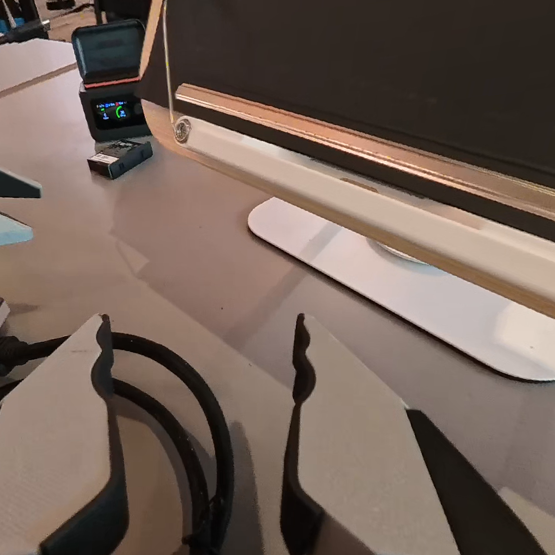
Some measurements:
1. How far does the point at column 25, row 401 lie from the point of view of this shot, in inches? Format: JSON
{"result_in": 3.1}
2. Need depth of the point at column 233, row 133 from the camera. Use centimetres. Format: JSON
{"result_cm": 20.8}
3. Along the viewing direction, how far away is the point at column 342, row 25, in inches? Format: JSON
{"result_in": 7.7}
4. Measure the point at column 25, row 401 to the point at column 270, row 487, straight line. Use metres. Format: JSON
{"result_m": 0.122}
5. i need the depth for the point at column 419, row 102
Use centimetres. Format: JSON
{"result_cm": 17.9}
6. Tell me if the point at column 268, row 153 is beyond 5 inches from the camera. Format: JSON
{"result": true}
